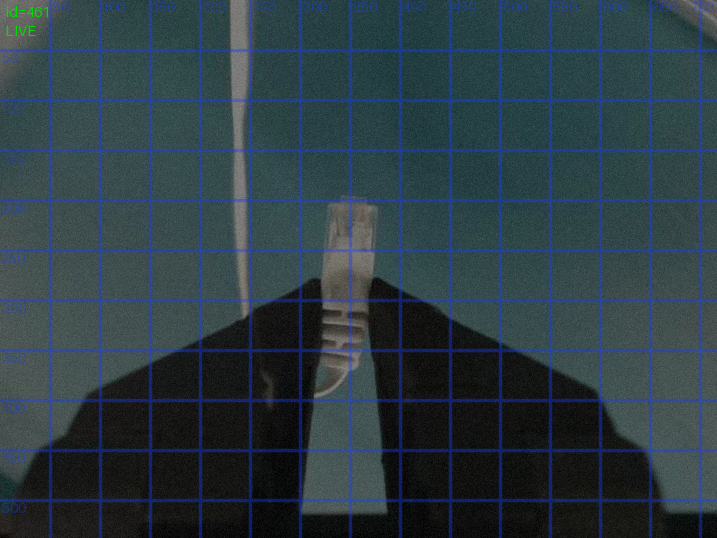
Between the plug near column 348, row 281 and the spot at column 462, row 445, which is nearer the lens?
the spot at column 462, row 445
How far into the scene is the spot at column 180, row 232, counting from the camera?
~0.213 meters
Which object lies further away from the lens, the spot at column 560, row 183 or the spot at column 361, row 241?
the spot at column 560, row 183
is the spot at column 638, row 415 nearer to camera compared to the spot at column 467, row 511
no
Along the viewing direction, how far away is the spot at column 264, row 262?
~0.213 meters
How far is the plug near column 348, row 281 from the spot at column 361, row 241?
~0.009 meters
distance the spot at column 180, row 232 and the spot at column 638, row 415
~0.145 meters
